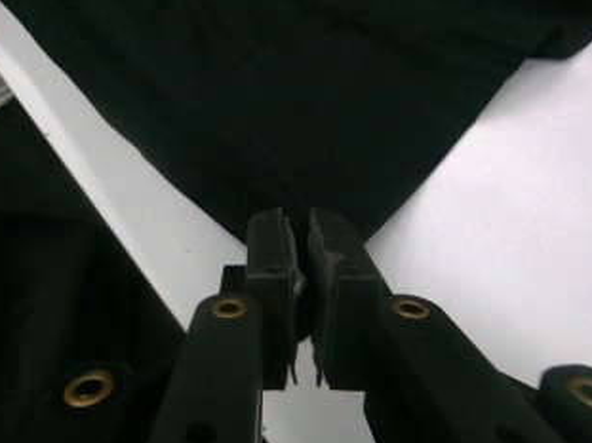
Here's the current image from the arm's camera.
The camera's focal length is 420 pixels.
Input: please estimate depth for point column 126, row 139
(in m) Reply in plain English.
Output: Estimated at 0.227 meters.
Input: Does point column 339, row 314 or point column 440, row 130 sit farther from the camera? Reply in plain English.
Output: Point column 440, row 130, by depth.
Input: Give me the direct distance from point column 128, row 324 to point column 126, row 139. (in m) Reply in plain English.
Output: Roughly 0.103 meters in a straight line.
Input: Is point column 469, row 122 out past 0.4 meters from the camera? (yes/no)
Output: no
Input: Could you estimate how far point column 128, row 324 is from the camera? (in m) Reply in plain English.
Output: Close to 0.202 meters.
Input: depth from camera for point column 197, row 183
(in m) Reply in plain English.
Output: Point column 197, row 183 sits about 0.200 meters away.
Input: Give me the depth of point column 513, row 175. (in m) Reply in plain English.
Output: Roughly 0.211 meters from the viewpoint.
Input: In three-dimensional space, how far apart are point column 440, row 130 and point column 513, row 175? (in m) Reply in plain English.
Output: Estimated: 0.041 meters.
